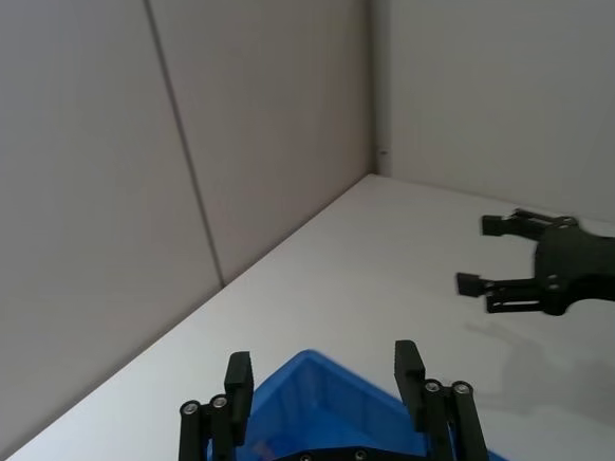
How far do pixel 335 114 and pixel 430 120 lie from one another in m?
0.170

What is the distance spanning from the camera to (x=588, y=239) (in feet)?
0.977

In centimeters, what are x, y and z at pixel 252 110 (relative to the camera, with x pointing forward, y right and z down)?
(55.9, -7.5, -16.2)

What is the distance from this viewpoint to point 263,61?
55.2 centimetres

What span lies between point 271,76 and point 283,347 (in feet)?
1.176

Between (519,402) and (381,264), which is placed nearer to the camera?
(519,402)

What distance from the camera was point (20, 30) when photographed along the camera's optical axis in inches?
13.12

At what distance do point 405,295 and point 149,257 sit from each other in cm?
32.8

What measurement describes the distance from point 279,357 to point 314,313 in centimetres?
8.1

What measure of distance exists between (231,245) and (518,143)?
0.480 metres

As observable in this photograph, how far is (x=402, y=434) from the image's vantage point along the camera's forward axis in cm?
34.7

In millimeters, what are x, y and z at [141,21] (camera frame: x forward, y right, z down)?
(408, -166, -208)

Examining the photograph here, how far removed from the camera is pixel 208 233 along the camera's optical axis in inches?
21.87

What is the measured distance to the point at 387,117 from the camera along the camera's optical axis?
30.67 inches

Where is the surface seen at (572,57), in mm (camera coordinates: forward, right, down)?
(563, 366, -239)

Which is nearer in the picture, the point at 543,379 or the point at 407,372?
the point at 407,372

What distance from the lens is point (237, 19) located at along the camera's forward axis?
0.500 meters

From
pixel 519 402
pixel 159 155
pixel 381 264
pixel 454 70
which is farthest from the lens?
pixel 454 70

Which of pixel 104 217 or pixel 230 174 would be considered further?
pixel 230 174

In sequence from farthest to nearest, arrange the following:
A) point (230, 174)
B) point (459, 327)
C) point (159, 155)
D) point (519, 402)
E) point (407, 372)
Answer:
1. point (230, 174)
2. point (459, 327)
3. point (159, 155)
4. point (519, 402)
5. point (407, 372)

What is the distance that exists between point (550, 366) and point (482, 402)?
9.1 centimetres

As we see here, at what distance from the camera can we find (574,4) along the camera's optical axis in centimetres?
53.5

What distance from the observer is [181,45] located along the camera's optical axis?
1.480 feet
